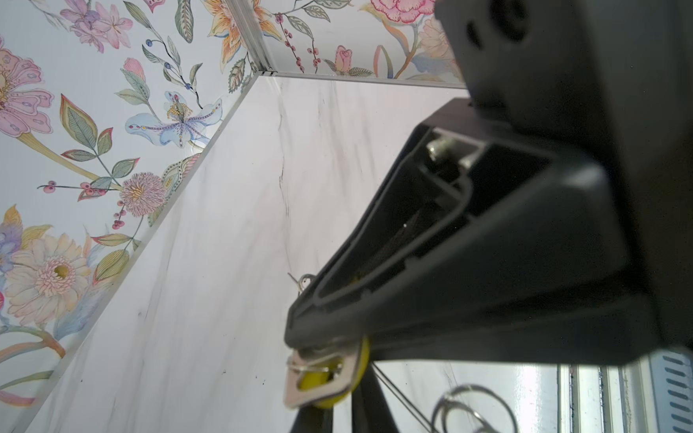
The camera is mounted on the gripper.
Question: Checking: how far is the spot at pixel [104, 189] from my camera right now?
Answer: 0.499 metres

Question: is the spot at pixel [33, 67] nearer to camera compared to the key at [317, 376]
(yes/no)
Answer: no

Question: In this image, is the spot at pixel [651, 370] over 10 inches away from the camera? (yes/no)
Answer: yes

